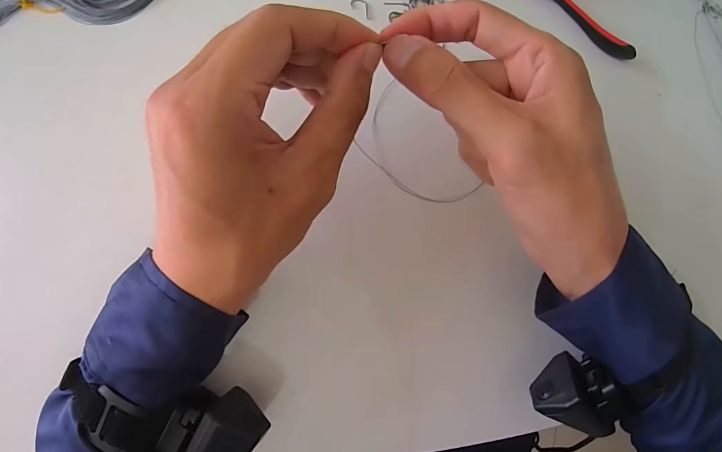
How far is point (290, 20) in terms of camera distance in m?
0.127

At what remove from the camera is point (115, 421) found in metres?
0.155

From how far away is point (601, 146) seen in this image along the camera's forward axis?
14.9cm

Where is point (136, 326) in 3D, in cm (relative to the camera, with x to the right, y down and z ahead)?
(-9.4, 4.0, 15.6)

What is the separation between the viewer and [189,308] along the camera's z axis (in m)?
0.157

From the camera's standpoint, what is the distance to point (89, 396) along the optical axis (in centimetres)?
15.5

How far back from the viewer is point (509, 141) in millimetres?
142

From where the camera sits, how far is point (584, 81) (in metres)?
0.150

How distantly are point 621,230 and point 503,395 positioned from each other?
5.35 inches

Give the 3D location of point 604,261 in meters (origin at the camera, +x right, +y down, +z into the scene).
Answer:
(0.100, 0.010, 0.152)

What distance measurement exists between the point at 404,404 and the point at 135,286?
0.163 meters

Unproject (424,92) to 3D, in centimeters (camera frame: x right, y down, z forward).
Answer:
(2.5, -5.1, 15.4)

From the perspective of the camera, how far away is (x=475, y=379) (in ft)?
0.779

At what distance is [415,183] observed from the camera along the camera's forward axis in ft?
0.758
